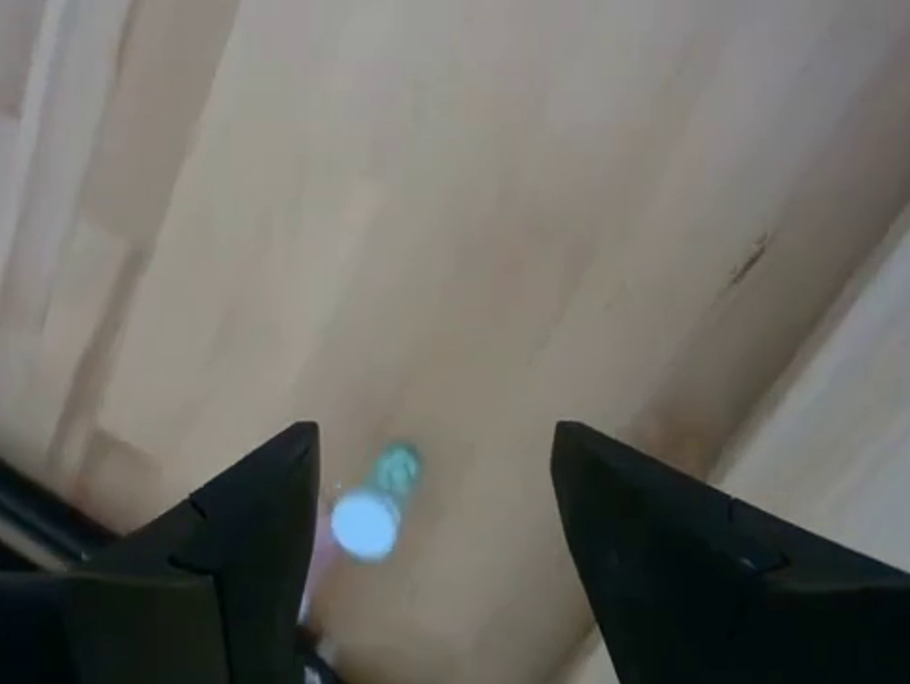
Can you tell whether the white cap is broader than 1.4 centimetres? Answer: yes
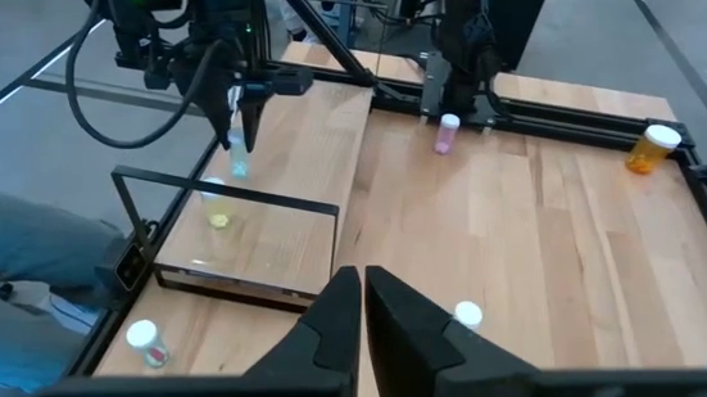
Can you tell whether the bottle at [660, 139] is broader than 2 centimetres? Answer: yes
